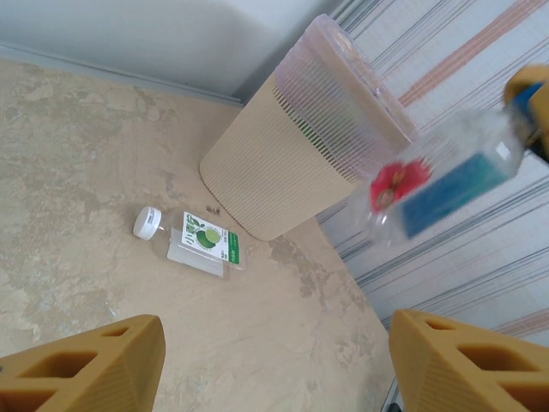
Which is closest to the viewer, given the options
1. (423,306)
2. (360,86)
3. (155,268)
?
(360,86)

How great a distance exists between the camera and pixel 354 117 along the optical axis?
15.68 inches

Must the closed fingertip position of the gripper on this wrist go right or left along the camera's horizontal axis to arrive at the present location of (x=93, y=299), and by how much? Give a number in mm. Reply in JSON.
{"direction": "left", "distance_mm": 185}

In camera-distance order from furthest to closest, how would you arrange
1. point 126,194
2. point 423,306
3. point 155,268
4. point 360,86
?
1. point 423,306
2. point 126,194
3. point 155,268
4. point 360,86

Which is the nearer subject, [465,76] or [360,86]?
[360,86]

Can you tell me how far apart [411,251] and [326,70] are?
0.527 meters

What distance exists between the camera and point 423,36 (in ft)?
2.338

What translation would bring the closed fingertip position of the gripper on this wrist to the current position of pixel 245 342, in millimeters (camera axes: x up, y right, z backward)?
(-154, -35, -358)

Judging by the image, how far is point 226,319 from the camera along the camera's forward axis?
1.480 ft

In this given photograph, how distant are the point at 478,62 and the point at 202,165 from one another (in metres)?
0.587

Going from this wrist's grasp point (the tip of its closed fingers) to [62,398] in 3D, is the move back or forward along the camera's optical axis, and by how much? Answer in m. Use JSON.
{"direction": "back", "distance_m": 0.038}

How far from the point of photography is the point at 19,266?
31.3cm

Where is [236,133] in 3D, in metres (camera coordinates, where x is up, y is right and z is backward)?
(0.104, -0.051, -0.496)

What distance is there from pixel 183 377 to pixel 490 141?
1.207 feet

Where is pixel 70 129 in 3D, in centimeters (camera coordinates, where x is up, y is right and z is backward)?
(10.0, -26.9, -44.4)

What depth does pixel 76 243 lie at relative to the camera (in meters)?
0.364

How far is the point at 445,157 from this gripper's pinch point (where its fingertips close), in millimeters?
220

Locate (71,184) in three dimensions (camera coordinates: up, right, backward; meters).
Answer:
(0.023, -0.240, -0.399)

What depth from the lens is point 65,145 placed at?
1.391 ft

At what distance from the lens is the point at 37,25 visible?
520 mm

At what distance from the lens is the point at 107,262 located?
0.378 m

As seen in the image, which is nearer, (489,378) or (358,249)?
(489,378)

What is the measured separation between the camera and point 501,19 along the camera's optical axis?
0.642m

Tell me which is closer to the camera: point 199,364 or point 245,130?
point 199,364

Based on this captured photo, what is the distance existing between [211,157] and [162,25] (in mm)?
302

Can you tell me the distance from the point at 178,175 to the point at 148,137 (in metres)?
0.078

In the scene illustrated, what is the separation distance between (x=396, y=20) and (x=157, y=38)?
516 millimetres
